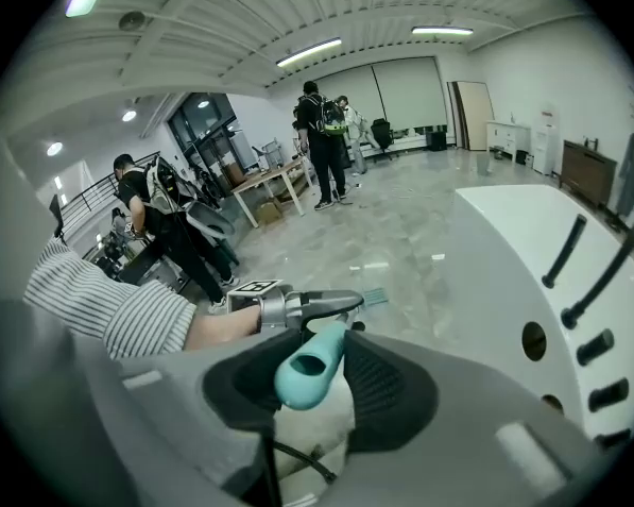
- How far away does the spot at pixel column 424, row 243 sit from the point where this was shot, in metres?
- about 1.136 metres
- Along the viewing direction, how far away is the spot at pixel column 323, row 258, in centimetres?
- about 144.4 centimetres
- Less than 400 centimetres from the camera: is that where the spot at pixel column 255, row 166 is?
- no
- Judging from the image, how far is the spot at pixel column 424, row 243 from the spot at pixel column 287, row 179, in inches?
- about 71.8 inches
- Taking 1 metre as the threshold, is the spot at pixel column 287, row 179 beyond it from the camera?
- yes
